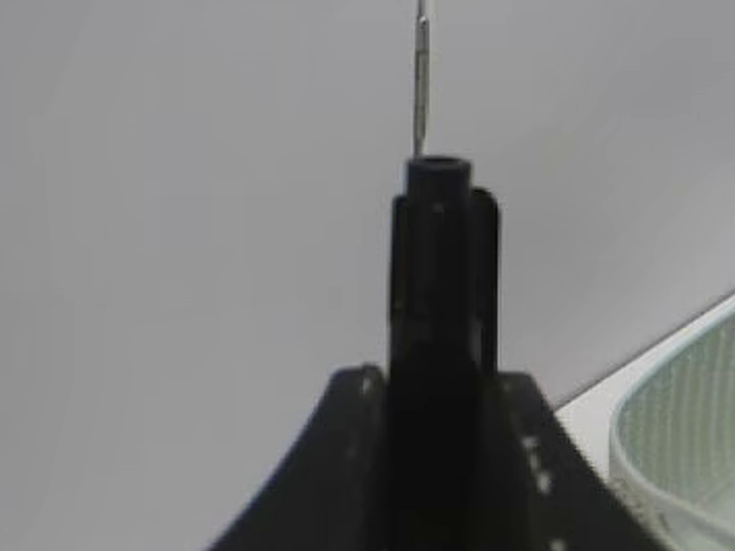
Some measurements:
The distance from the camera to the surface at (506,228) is 390 mm.
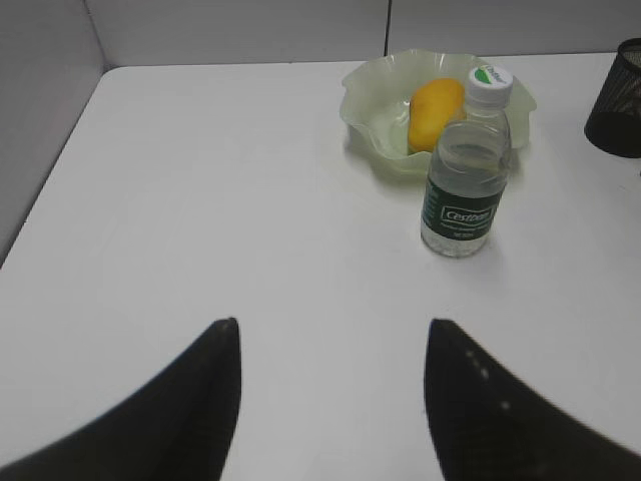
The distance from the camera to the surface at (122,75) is 684 mm.
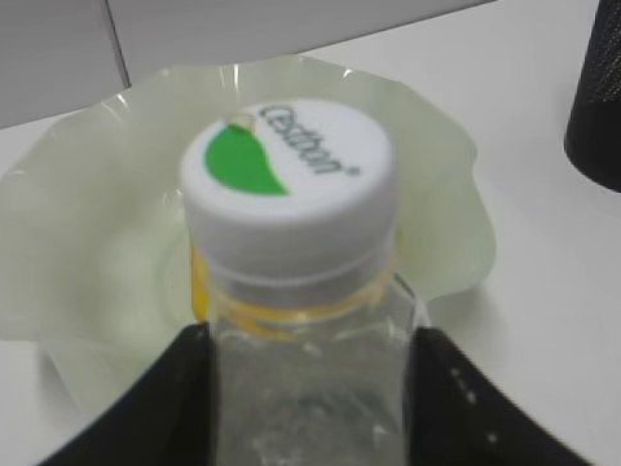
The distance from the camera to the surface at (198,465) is 101 mm.
